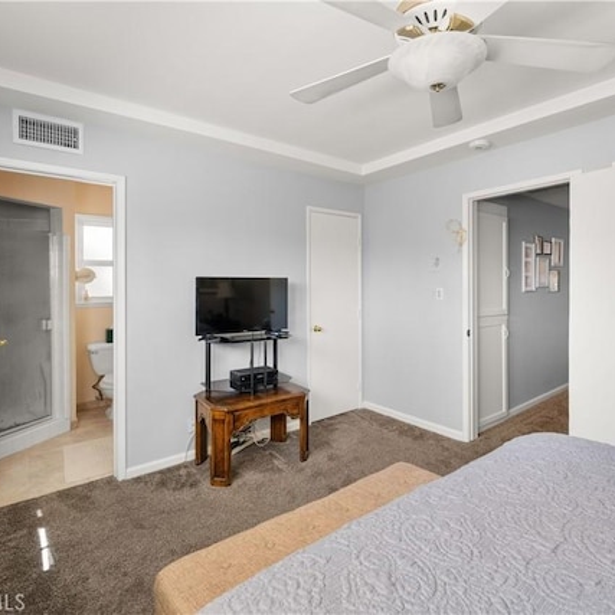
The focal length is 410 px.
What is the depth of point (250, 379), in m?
3.062
